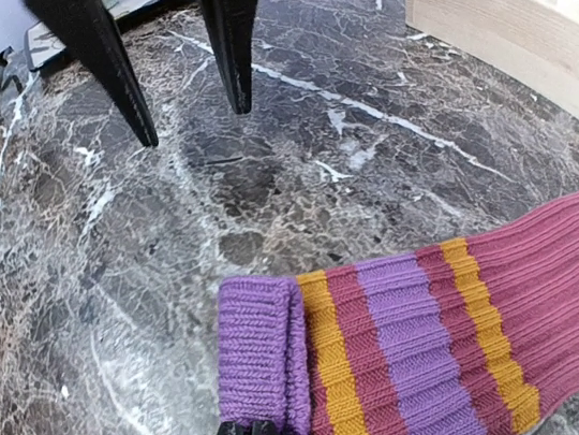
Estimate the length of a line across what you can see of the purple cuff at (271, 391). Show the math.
True size ≈ 2.4 cm
Opposite edges: (220, 394), (309, 389)
Size in the image = sqrt((309 - 220)^2 + (394 - 389)^2) = 89 px
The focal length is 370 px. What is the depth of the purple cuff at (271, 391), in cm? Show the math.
Depth = focal length * true size / size in the image = 370 * 2.4 / 89 = 10.0 cm
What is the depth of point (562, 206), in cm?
11.0
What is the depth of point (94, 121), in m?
0.216
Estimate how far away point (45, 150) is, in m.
0.213
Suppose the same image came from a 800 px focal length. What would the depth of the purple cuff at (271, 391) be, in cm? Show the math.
Depth = focal length * true size / size in the image = 800 * 2.4 / 89 = 21.6 cm
